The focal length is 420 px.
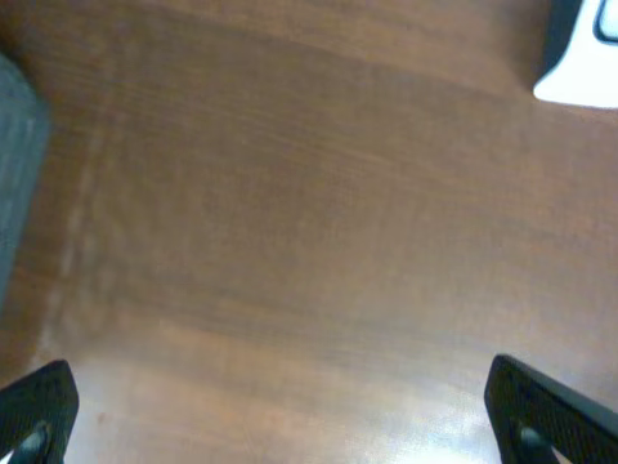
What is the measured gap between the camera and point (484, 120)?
389mm

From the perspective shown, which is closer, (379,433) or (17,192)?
(17,192)

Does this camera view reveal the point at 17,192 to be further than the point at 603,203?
No

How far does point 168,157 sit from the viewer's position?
376 mm

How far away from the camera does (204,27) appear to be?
37.6 centimetres

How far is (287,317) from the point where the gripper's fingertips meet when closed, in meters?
0.29

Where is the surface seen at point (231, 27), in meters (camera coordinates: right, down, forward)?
(-0.072, -0.187, 0.378)

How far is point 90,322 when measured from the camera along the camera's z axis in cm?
37.4

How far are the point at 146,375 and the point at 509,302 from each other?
34.1 cm

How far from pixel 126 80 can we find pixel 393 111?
0.25 metres

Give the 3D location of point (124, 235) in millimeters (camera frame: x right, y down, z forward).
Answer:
(-170, 3, 375)

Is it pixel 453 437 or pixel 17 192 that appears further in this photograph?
pixel 453 437

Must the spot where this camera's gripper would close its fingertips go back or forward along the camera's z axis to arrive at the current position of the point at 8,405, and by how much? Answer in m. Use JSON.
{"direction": "back", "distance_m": 0.026}

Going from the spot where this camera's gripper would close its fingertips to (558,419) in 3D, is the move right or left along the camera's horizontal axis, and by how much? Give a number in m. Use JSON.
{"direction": "right", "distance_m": 0.050}

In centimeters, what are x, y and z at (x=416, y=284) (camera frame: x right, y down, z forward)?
(9.7, 4.8, 38.8)

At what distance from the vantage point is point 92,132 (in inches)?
14.66

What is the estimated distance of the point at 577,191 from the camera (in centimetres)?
39.3

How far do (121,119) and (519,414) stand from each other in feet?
1.27

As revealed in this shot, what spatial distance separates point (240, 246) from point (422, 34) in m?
0.26

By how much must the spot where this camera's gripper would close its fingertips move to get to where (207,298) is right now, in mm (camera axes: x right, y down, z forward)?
(-87, 27, 284)

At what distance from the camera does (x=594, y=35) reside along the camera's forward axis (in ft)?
1.06

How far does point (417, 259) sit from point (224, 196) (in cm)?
18.5

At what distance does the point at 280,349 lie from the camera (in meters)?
0.38

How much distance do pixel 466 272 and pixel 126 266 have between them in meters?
0.31

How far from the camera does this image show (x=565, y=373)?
15.53 inches
